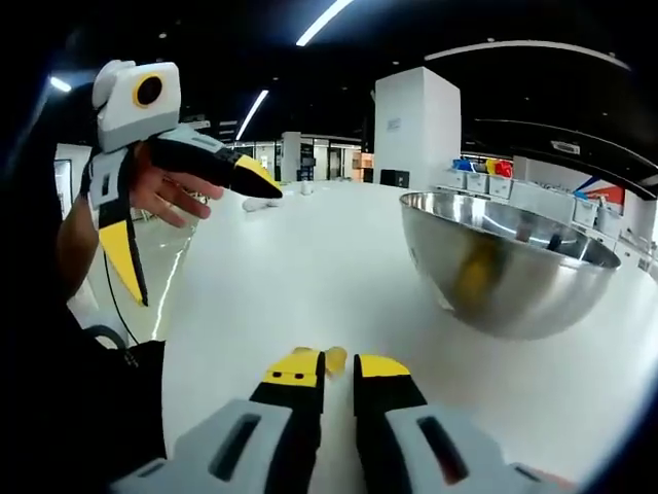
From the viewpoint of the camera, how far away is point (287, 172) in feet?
19.381

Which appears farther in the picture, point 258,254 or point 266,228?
point 266,228

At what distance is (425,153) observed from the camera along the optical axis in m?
2.490

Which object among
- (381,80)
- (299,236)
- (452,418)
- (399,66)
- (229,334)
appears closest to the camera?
(452,418)

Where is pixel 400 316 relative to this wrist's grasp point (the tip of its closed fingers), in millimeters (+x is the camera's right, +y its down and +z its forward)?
(39, 1, 39)

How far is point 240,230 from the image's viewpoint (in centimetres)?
38.4

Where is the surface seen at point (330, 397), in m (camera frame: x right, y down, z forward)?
(-0.005, 0.081, 0.097)

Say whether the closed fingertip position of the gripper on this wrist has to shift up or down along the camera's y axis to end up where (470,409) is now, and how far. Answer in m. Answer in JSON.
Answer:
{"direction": "down", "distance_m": 0.035}

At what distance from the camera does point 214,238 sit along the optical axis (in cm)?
33.7

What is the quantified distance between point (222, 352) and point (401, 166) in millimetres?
3168

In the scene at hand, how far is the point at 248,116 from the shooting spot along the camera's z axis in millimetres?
4490

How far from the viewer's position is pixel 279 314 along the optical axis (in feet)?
0.544

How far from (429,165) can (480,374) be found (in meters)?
2.958

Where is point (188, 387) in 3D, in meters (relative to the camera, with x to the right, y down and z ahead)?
(-0.090, 0.083, 0.086)

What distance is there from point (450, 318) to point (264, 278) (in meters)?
0.185

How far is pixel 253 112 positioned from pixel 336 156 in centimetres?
255.4

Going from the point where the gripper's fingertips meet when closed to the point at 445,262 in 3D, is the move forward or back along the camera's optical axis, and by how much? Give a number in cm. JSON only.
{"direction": "back", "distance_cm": 2.7}

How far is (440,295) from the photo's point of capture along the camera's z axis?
0.118 metres

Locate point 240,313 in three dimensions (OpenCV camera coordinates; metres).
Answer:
(-0.082, 0.054, 0.161)

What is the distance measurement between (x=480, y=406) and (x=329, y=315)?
13.1 cm

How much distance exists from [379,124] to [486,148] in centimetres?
422.8

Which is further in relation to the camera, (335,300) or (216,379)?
(335,300)

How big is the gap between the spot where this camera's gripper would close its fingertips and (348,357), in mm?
16

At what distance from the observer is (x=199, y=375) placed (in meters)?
0.097

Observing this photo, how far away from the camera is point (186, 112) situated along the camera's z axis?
352.8 cm

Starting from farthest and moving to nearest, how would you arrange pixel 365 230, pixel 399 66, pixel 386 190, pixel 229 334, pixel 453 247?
1. pixel 399 66
2. pixel 386 190
3. pixel 365 230
4. pixel 229 334
5. pixel 453 247

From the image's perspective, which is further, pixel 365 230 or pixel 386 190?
pixel 386 190
